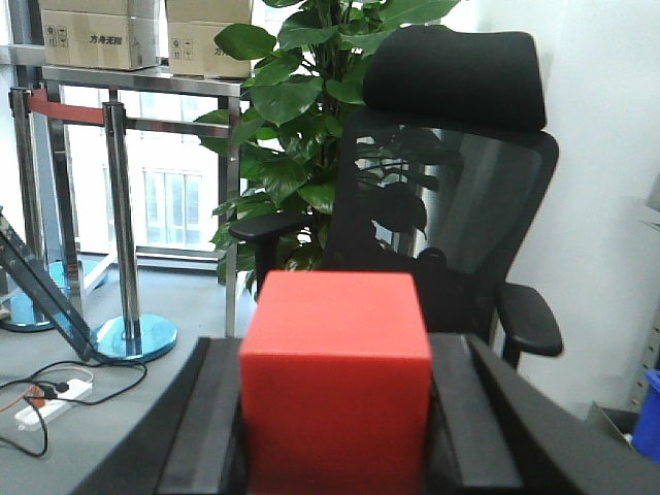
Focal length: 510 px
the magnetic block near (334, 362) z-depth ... 8.2 cm
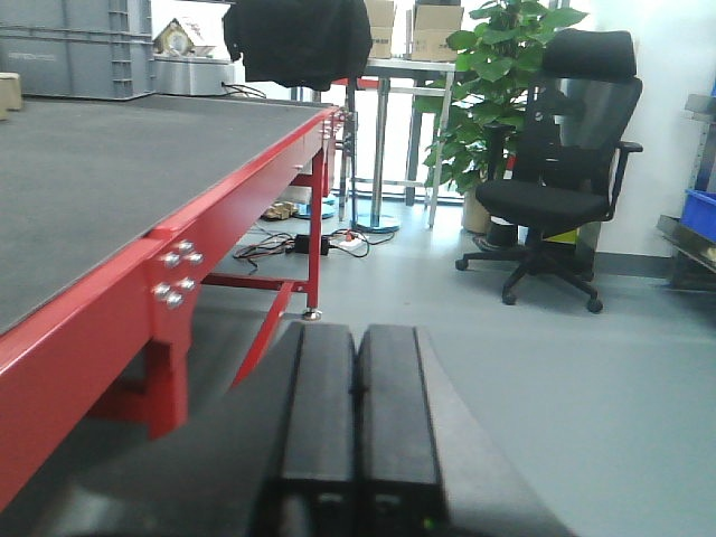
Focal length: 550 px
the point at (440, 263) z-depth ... 284.6 cm
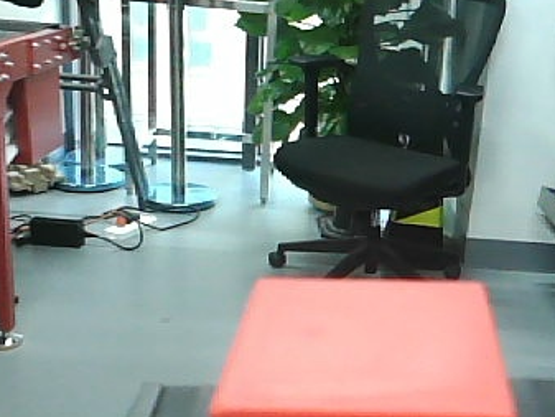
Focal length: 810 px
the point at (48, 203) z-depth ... 339.9 cm
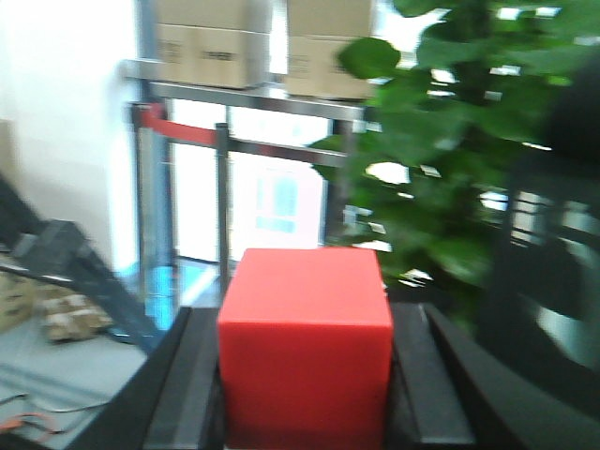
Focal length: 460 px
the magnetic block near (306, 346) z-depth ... 8.4 cm
